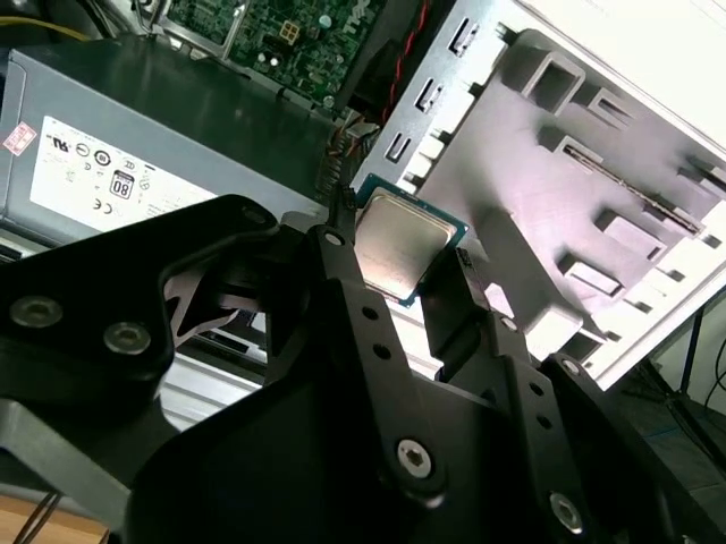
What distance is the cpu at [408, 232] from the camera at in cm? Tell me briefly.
14.5 cm, roughly.
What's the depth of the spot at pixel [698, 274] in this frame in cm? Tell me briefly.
About 40.3 cm.
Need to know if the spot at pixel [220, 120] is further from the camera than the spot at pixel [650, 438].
No
